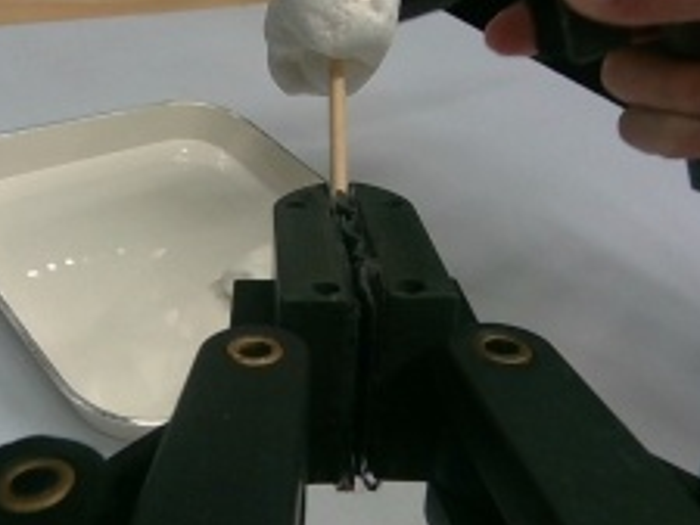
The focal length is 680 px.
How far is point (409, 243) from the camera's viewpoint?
0.091 meters

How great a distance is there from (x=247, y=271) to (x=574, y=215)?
204 mm

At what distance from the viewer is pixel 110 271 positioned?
243 millimetres

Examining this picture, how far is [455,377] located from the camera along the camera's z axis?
7.3cm

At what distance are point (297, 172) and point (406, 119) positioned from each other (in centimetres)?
13.4

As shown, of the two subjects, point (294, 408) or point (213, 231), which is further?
point (213, 231)

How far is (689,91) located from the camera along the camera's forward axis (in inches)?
8.45

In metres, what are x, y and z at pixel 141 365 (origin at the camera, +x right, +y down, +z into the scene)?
(-0.068, 0.034, 0.217)

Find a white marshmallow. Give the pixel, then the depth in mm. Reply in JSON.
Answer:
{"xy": [331, 13], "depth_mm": 88}

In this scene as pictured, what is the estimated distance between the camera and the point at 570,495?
0.056m

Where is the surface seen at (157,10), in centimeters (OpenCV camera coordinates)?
(-14.0, -18.3, 46.9)

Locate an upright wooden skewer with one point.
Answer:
(334, 128)

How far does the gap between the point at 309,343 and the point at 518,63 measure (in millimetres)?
518

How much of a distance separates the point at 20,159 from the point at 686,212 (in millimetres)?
375

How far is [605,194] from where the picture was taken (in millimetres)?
416

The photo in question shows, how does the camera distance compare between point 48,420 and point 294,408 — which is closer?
point 294,408

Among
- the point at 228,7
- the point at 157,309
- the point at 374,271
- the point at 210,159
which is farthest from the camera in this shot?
the point at 228,7

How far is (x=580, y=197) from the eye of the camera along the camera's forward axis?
40.4cm

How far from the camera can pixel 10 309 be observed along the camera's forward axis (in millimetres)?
195
